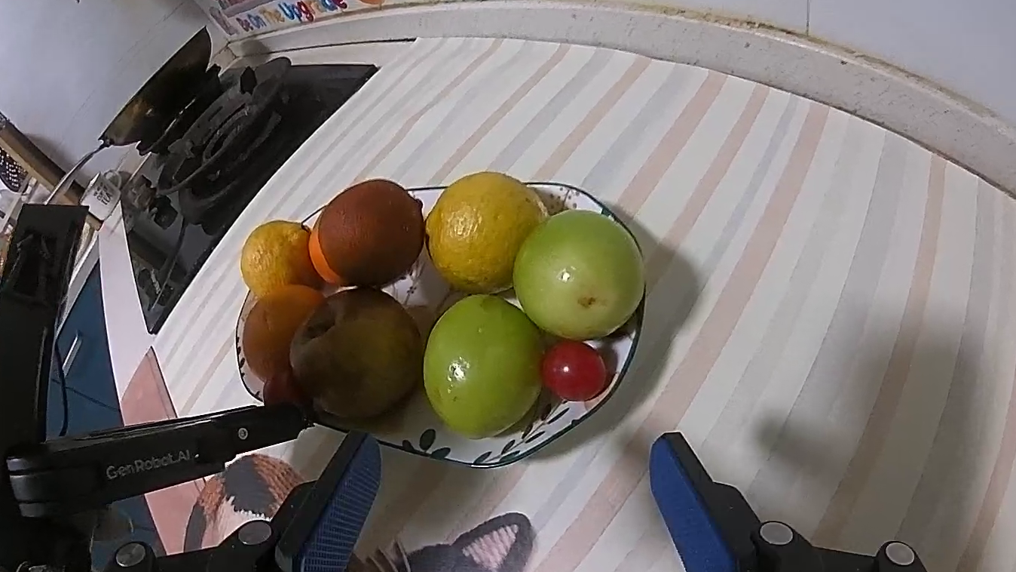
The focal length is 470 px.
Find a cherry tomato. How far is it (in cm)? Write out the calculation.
Pixel: (573, 371)
Edges: (541, 371), (607, 371)
Apparent span = 607 - 541 = 66 px
Real span ≈ 2.7 cm
Depth = focal length × real span / apparent span = 470 × 2.7 / 66 = 19.2 cm
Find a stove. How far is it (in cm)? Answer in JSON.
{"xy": [204, 146], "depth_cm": 54.0}
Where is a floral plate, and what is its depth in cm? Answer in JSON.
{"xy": [413, 429], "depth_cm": 22.1}
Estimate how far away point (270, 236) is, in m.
0.270
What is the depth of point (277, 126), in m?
0.498
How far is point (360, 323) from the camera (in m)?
0.207
